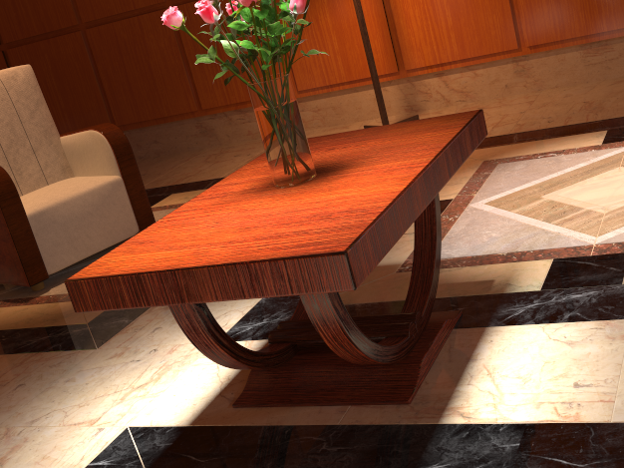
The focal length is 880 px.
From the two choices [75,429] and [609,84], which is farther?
[609,84]

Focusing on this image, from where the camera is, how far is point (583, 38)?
526 centimetres

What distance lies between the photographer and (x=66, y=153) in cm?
455

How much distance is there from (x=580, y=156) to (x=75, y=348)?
2.28 metres

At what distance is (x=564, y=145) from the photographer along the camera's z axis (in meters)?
4.12

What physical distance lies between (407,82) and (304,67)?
724 mm

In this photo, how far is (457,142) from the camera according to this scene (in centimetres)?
243

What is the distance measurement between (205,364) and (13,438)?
0.59 metres

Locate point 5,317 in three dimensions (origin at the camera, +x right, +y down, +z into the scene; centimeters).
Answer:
(-130, 35, 379)

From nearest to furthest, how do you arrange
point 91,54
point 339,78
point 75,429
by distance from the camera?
point 75,429, point 339,78, point 91,54

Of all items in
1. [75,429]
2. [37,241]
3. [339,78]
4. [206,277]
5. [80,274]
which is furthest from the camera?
[339,78]

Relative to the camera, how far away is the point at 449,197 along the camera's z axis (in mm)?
3805

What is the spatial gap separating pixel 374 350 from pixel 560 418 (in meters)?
0.46

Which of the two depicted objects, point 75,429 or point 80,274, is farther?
point 75,429

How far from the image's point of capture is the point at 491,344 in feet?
7.81

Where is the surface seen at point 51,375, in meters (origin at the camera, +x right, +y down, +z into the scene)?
(-0.88, 0.48, 3.01)

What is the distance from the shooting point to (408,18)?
562 centimetres

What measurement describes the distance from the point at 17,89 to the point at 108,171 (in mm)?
617

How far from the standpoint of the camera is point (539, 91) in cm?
549

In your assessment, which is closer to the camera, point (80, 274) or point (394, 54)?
point (80, 274)

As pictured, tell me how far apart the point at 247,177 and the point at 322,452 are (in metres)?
0.90

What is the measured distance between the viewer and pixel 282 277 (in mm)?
1805

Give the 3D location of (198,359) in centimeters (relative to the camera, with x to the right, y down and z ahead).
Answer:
(-36, 40, 281)
